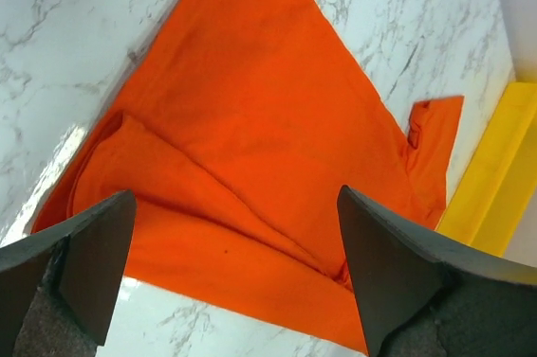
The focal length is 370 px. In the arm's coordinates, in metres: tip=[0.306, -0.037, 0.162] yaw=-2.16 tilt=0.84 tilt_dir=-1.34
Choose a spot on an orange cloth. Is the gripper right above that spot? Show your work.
Orange cloth: pixel (236, 134)
Going straight down, the gripper lands at: (111, 130)
Gap right in the image: about 0.110 m
Gap up in the image: about -0.022 m
Image right, in the arm's axes = (cos(yaw), sin(yaw)) = (cos(-2.16), sin(-2.16)) = (-0.556, -0.831)
Image up, in the arm's axes = (-sin(yaw), cos(yaw)) = (0.831, -0.556)
Move = gap right * image right + gap up * image up = 0.110 * (-0.556, -0.831) + (-0.022) * (0.831, -0.556) = (-0.079, -0.079) m
Goal = tip + move = (0.306, -0.037) + (-0.079, -0.079) = (0.227, -0.116) m
Length of the move = sqrt((-0.079)^2 + (-0.079)^2) = 0.112 m
Lined up (within 0.02 m)? 0.112 >= 0.02, so no
